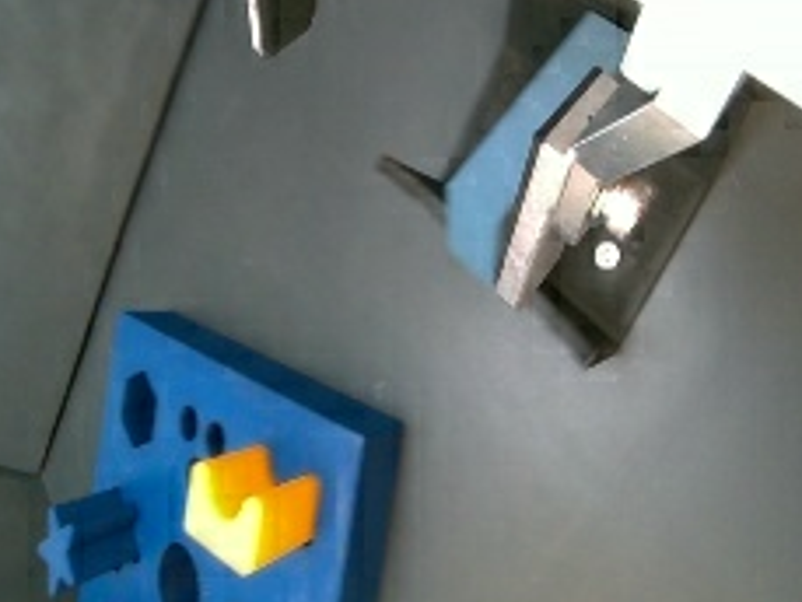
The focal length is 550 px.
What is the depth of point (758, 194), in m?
0.250
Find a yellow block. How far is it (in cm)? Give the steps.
Location: (236, 509)
Edge pixels: (191, 476), (307, 542)
Apparent size = √((307 − 191)² + (542 − 476)²) = 133 px
Actual size ≈ 6.9 cm
Distance from the camera = focal length × actual size ÷ apparent size = 550 × 6.9 ÷ 133 = 28.5 cm
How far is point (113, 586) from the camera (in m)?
0.405
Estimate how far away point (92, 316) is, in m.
0.524
